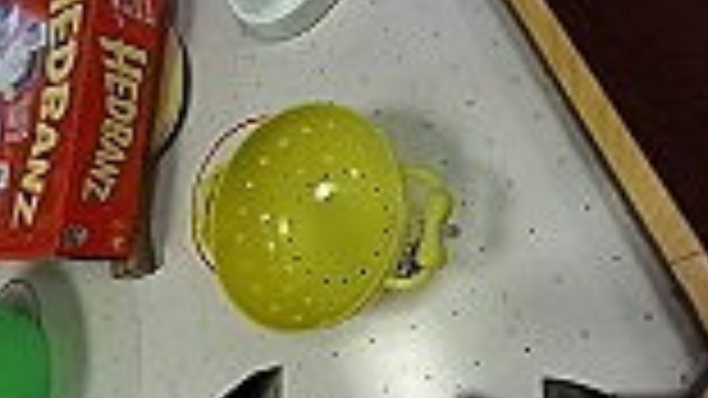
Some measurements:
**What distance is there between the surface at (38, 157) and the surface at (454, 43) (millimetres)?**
319 mm

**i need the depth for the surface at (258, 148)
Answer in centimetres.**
Its depth is about 25.0 cm.

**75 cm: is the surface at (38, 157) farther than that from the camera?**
no

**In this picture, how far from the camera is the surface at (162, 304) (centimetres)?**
Its depth is about 33.3 cm.

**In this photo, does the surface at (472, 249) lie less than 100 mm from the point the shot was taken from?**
no

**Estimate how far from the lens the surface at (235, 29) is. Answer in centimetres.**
Somewhere near 35.1 cm.

